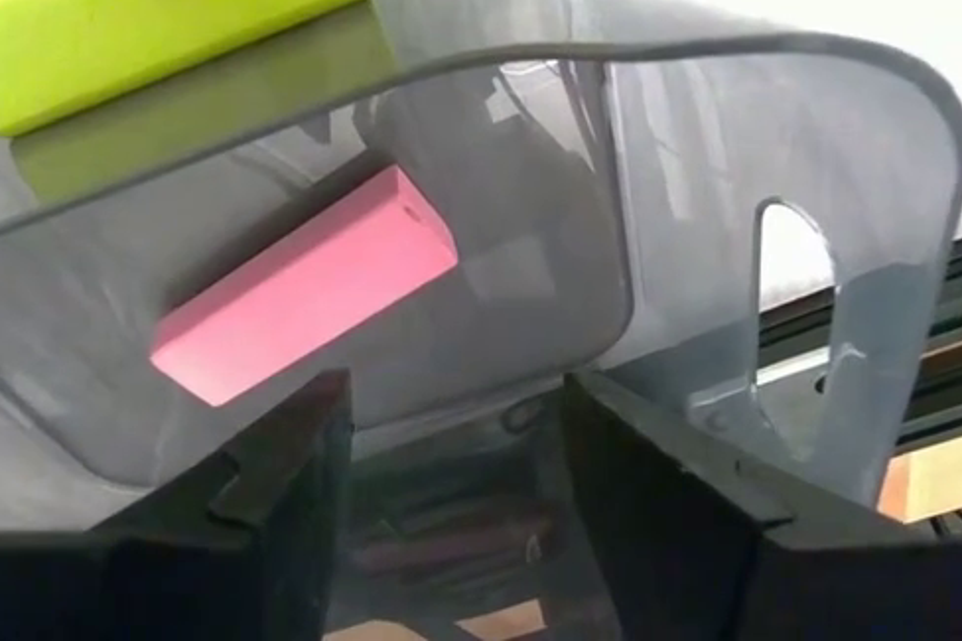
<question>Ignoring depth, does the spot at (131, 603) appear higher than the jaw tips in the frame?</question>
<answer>no</answer>
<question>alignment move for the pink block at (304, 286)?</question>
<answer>33 millimetres left, then 2 millimetres up</answer>
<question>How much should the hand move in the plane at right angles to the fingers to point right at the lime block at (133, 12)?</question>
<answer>58 millimetres left, then 62 millimetres up</answer>
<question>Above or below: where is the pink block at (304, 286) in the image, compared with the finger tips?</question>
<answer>above</answer>
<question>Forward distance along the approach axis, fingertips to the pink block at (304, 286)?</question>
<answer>48 millimetres</answer>
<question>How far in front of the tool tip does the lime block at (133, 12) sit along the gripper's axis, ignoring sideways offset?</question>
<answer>27 millimetres</answer>
